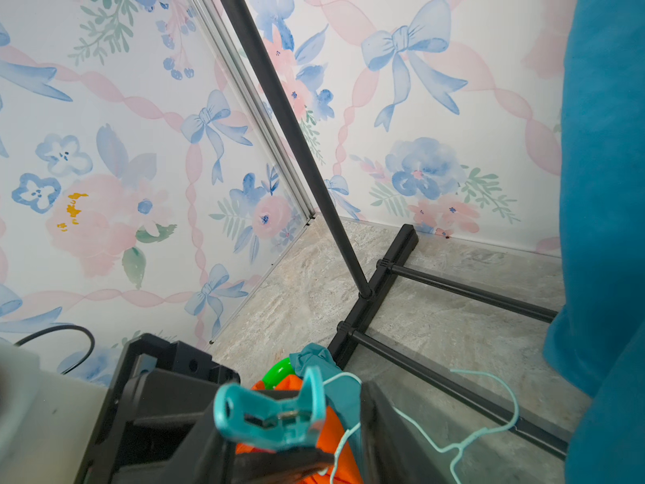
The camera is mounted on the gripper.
Query: Estimate how far the point at (507, 40) lies from the point at (134, 140) in the physical scene. Give it in inches. Return JSON.
Result: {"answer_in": 25.3}
Query: Estimate how far the point at (420, 124) lies from the point at (33, 115) in the physical scene. Give it in inches. Return JSON.
Result: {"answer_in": 25.9}
Query: Estimate how far the point at (19, 198) lies from the point at (127, 230) in the physical scene. Give it in inches. Return JSON.
Result: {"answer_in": 6.5}
Query: Which sits further from the lens, the point at (134, 140) or the point at (33, 115)? Return JSON.
Result: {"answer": "point at (134, 140)"}
Query: Camera-wise, the point at (127, 230) or the point at (507, 40), which is closer? Return JSON.
Result: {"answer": "point at (507, 40)"}
Query: is the point at (234, 292) nearer to camera compared to the point at (19, 198)
Return JSON.
Result: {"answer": false}
